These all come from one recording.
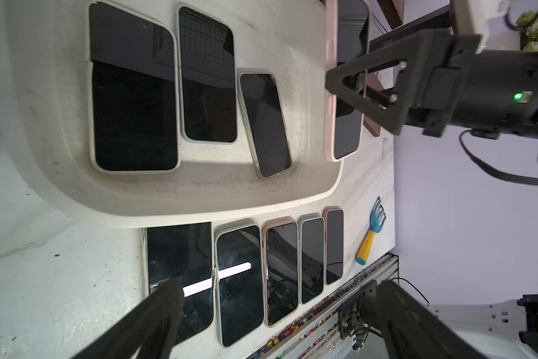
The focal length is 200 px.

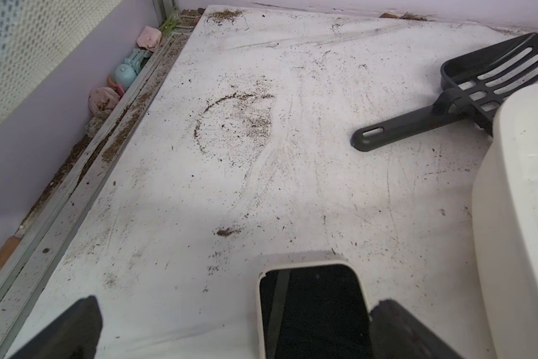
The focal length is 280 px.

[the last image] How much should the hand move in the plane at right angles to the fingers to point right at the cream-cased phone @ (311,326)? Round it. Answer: 5cm to the right, 9cm down
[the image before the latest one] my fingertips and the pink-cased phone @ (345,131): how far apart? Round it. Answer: 18cm
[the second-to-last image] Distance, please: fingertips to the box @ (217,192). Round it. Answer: 19cm
